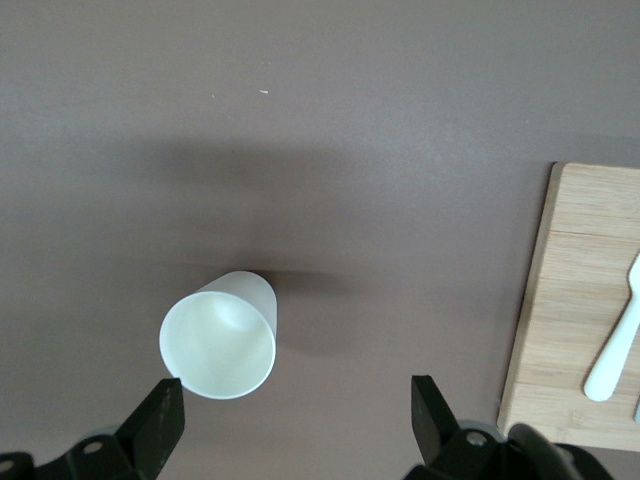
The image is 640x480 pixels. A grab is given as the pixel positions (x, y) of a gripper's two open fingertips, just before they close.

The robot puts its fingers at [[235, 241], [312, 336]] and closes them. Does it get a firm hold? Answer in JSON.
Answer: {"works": false, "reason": "slips"}

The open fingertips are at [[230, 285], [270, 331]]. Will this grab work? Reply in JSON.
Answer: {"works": false, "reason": "too_narrow"}

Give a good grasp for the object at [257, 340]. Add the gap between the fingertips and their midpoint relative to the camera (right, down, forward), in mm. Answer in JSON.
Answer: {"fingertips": [[195, 276], [289, 331]], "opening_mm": 90, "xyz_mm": [-66, 52, 322]}

